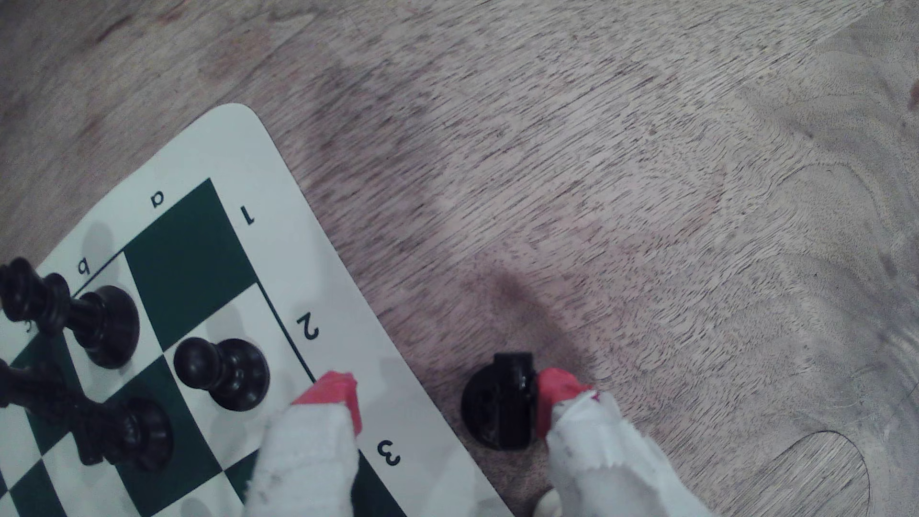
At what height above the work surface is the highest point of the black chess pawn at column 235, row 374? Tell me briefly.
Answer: It reaches 31 millimetres.
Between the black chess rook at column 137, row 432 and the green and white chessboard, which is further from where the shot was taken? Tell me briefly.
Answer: I think the green and white chessboard.
